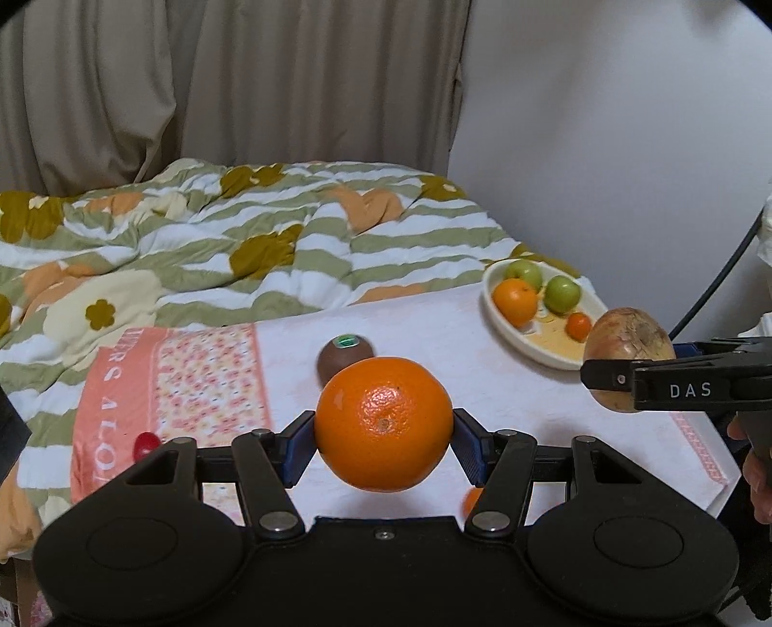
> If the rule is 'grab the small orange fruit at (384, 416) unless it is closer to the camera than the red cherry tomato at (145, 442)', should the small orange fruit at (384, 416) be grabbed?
No.
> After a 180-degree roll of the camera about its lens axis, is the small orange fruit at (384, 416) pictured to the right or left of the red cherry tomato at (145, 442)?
Left.
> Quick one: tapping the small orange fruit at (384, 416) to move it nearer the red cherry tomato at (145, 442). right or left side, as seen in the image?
Right.
